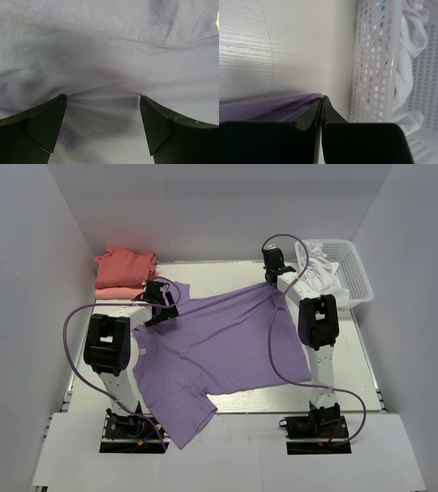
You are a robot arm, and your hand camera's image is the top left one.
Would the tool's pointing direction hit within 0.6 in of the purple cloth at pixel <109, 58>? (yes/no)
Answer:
no
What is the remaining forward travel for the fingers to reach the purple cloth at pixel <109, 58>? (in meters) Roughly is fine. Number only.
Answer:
0.03
